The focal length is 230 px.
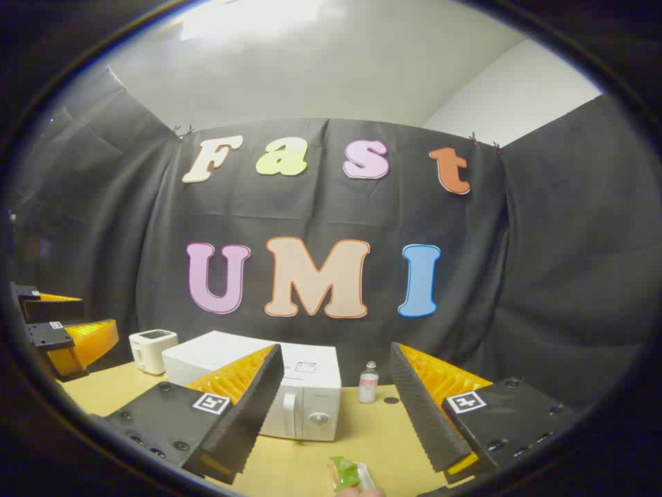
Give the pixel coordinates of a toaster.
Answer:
(152,349)

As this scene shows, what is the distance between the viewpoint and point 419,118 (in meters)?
1.81

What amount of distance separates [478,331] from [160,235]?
1497mm

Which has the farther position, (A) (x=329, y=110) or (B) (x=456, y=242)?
(A) (x=329, y=110)

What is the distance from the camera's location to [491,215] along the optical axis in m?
0.80

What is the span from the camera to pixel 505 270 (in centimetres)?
76.3

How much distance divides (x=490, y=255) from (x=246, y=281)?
101.6cm

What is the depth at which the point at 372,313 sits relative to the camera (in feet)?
2.51

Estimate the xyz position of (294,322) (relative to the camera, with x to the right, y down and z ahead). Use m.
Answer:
(-0.132, 0.299, 0.752)

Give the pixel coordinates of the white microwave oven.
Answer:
(283, 387)

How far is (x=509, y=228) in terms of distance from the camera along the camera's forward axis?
77.1cm

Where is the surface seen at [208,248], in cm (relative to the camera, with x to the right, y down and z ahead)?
(-48.9, -0.4, 79.1)

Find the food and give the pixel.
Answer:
[347, 474]

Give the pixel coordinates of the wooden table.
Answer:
(372,434)

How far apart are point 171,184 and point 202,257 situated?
18.25 inches

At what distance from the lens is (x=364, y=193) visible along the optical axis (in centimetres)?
84.4

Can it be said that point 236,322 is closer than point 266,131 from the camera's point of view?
Yes

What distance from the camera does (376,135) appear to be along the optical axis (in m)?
0.91

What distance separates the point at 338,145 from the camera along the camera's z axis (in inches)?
35.03

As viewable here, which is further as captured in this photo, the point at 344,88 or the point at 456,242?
the point at 344,88

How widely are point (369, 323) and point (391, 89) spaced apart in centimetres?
210.1
